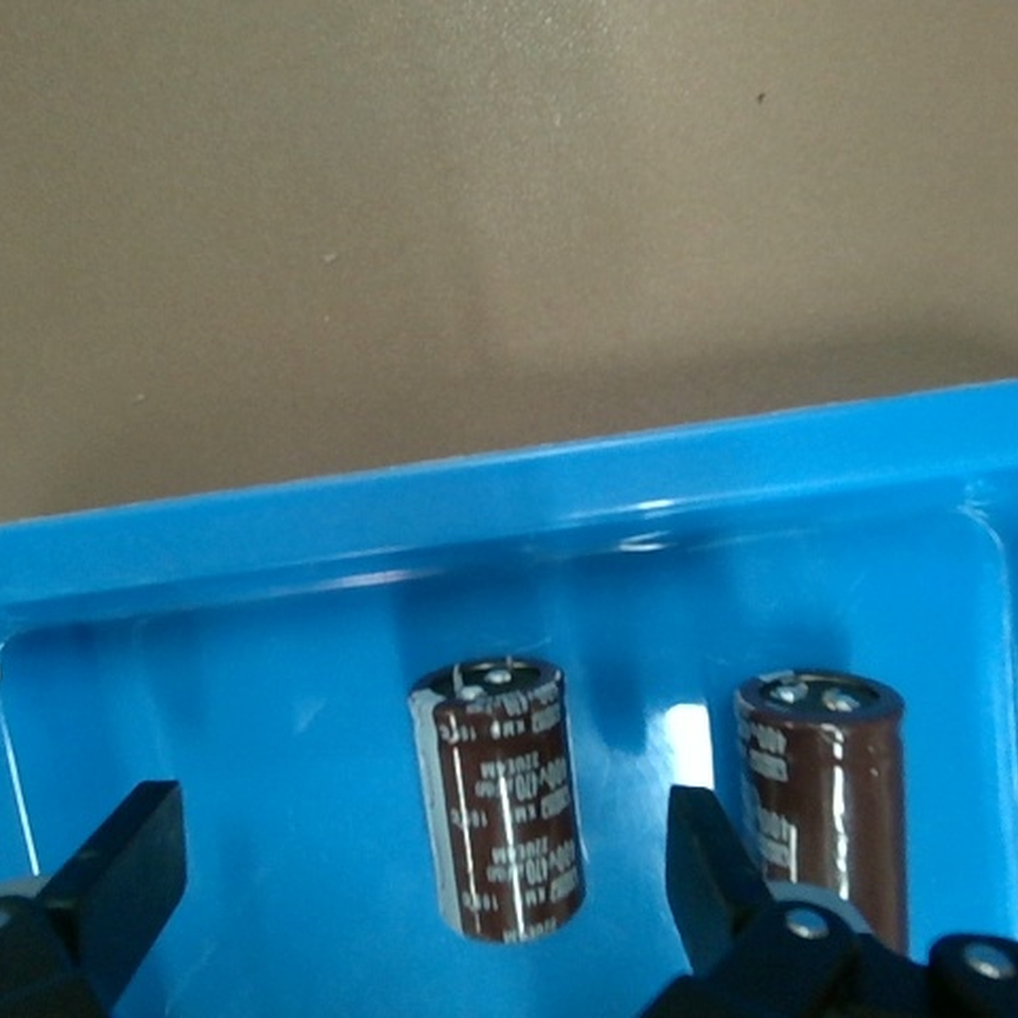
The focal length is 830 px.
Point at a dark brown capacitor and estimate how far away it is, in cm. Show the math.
Pixel: (821, 753)
Opposite edges: (745, 813), (902, 810)
Size in the image = √((902 − 745)² + (813 − 810)²) = 157 px
Actual size ≈ 2.7 cm
Distance from the camera = focal length × actual size ÷ size in the image = 830 × 2.7 ÷ 157 = 14.3 cm
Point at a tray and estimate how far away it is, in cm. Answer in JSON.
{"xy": [944, 546], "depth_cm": 16.5}
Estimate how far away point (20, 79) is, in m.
0.166
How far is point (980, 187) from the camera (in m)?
0.158
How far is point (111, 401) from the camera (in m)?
0.173
